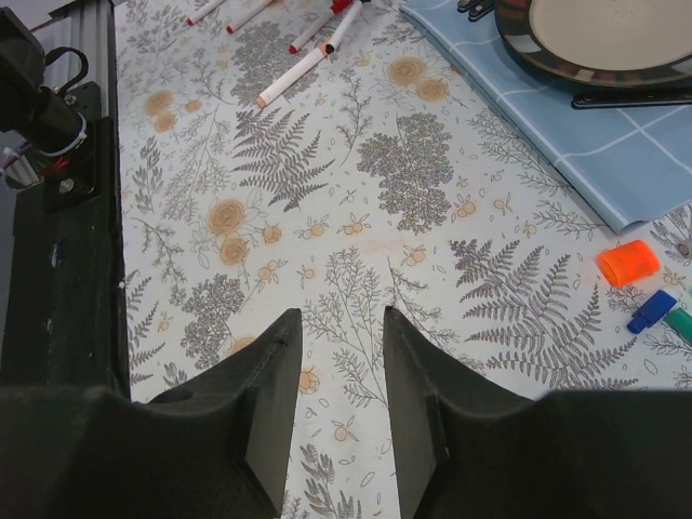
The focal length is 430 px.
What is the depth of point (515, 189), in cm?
35.1
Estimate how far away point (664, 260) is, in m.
0.300
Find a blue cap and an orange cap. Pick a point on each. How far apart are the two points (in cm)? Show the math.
Blue cap: pixel (662, 302), depth ≈ 27.9 cm
Orange cap: pixel (625, 264), depth ≈ 29.3 cm
Difference in the image plane ≈ 2.9 cm
Depth difference = 29.3 - 27.9 = 1.4 cm
Distance = √(difference in the image plane² + depth difference²) = √(2.9² + 1.4²) = 3.2 cm
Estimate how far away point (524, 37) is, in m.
0.390
